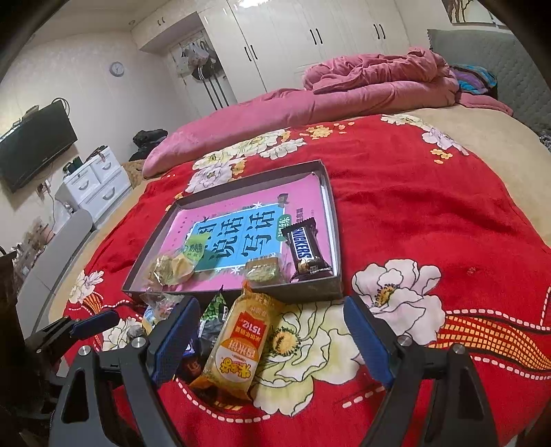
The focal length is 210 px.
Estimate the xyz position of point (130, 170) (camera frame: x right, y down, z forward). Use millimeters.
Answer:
(-1255, -623, 1473)

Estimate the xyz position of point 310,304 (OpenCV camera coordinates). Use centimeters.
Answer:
(3.5, 6.0, 19.0)

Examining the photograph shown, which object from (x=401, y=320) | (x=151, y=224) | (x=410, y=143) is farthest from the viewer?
(x=151, y=224)

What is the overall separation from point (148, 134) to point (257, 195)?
227.6 centimetres

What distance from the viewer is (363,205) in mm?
253

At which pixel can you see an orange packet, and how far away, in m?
(239, 341), 0.150 m

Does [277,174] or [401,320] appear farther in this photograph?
[277,174]

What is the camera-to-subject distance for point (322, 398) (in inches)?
4.76

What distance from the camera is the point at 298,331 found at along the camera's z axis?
0.566 ft

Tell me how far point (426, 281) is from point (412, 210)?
11.0cm

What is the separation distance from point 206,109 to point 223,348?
143.91 inches

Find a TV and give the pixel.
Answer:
(34, 144)

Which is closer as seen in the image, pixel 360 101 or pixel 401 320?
pixel 401 320

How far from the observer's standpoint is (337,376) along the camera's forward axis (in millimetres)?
129

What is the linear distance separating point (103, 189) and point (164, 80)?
225.9cm

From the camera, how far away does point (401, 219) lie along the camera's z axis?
8.61 inches

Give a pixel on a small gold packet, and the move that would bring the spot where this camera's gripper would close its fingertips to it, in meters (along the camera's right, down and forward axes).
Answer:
(263, 270), offset (-0.010, -0.008, 0.074)

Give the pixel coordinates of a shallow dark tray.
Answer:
(332, 220)

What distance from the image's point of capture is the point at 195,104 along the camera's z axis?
9.075ft

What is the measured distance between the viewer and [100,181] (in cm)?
118.0

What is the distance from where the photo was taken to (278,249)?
0.834 ft
